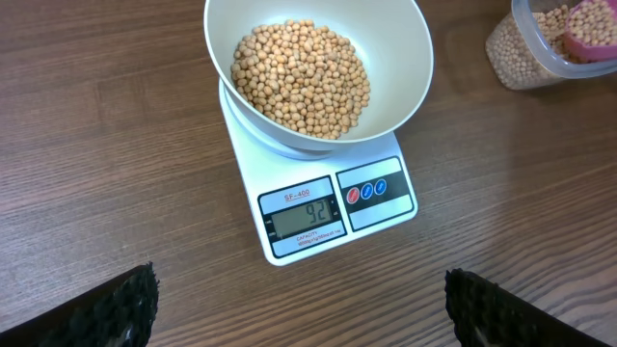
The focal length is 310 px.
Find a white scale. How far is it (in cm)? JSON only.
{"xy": [326, 199], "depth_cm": 27.5}
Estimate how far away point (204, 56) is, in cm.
30.4
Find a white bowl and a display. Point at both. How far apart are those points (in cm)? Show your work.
White bowl: at (384, 27), depth ≈ 27.1 cm
Display: at (309, 215), depth ≈ 27.0 cm
Difference in the image plane ≈ 17.5 cm
Depth difference = 27.1 − 27.0 = 0.1 cm
Straight-line distance = √(difference in the image plane² + depth difference²) = √(17.5² + 0.1²) = 17.5 cm
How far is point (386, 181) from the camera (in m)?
0.293
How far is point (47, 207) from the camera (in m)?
0.242
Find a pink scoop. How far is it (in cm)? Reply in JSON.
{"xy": [596, 53], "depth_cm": 33.1}
